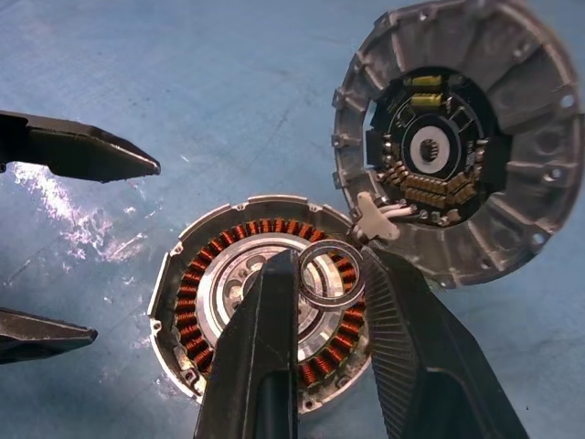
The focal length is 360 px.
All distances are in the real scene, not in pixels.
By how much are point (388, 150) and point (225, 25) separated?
11.17 inches

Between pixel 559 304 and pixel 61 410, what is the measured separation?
23.6 cm

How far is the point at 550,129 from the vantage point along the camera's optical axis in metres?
0.089

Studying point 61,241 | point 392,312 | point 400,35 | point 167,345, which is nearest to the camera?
point 392,312

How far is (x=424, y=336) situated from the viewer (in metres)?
0.064

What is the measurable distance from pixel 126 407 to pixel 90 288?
0.220 feet

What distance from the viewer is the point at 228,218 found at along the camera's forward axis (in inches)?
6.93

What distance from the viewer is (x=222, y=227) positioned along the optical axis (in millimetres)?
176

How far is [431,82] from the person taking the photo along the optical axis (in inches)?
4.69

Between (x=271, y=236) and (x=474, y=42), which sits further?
(x=271, y=236)

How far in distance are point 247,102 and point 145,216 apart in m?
0.122

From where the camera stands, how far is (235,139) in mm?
256

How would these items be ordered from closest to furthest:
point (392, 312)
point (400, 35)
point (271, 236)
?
point (392, 312) < point (400, 35) < point (271, 236)

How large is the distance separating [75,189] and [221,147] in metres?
0.100

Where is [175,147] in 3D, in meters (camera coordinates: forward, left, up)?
(0.254, 0.078, 0.050)

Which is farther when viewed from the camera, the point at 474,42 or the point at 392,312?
the point at 474,42

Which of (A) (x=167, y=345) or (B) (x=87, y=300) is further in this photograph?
(B) (x=87, y=300)

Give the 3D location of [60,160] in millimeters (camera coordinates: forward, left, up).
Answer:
(154, 97, 25)

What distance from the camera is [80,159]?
0.153 m

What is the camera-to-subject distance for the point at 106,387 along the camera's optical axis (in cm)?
16.1

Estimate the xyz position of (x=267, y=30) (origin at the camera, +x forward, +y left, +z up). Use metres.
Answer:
(0.342, 0.018, 0.181)

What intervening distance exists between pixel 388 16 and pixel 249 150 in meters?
0.142

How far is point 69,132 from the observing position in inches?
5.85
